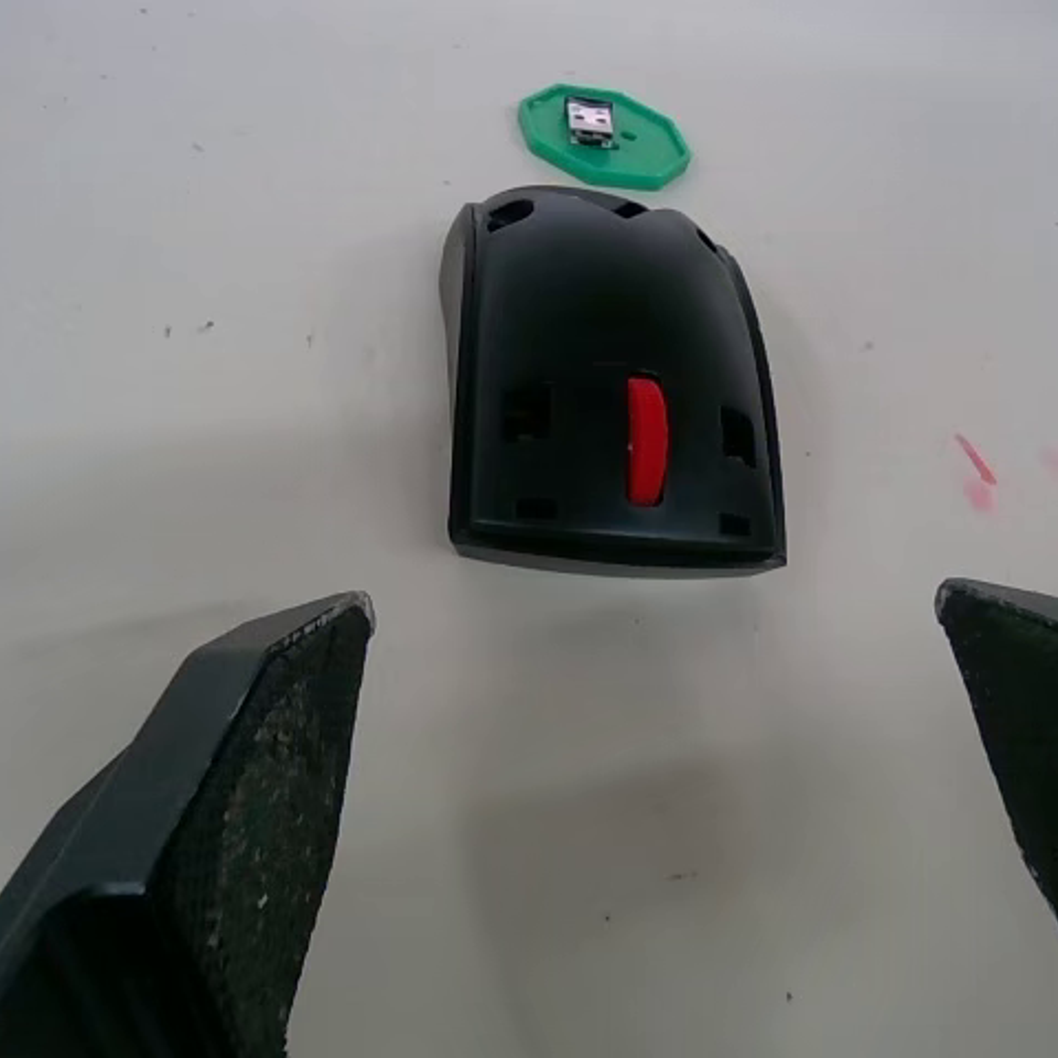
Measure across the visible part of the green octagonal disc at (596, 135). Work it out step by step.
Actual size ≈ 4.5 cm
Endpoints: (520, 125), (688, 149)
Size in pixels = sqrt((688 - 520)^2 + (149 - 125)^2) = 170 px
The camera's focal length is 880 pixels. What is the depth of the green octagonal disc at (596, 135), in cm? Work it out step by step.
Depth = focal length * actual size / size in pixels = 880 * 4.5 / 170 = 23.3 cm
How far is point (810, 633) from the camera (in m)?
0.143
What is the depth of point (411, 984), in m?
0.094
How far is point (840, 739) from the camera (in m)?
0.129
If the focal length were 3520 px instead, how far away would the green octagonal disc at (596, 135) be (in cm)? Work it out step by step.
Depth = focal length * actual size / size in pixels = 3520 * 4.5 / 170 = 93.2 cm
